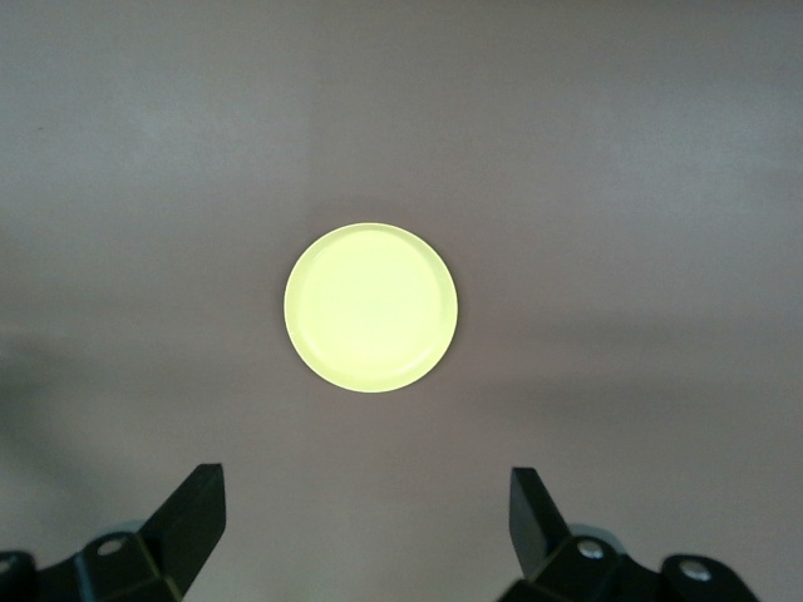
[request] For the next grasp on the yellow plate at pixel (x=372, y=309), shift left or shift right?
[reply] left
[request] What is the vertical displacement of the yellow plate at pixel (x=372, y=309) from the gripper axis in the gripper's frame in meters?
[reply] up by 0.011
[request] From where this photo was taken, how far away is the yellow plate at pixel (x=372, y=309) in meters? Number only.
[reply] 0.528
